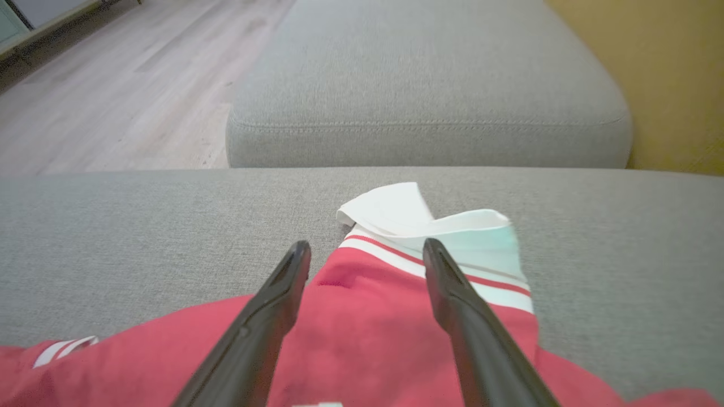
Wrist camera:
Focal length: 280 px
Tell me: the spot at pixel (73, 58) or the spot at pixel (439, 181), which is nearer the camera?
the spot at pixel (439, 181)
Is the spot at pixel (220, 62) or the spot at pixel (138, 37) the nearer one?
the spot at pixel (220, 62)
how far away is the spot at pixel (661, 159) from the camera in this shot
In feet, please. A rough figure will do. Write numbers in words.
one foot
